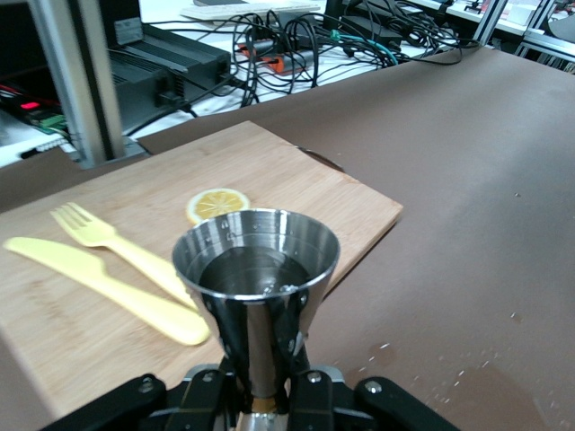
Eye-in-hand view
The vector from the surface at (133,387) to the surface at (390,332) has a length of 0.23 meters.
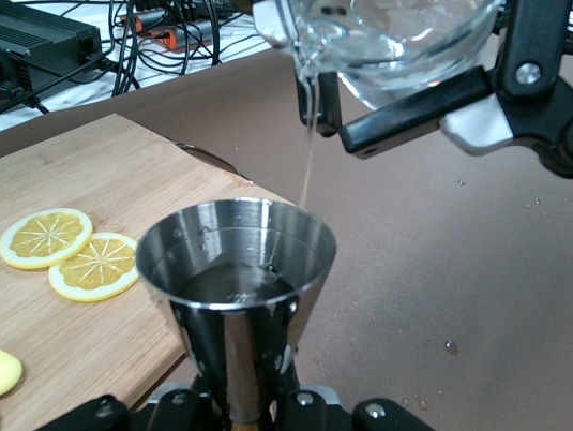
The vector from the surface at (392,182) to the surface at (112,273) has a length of 0.30 meters.
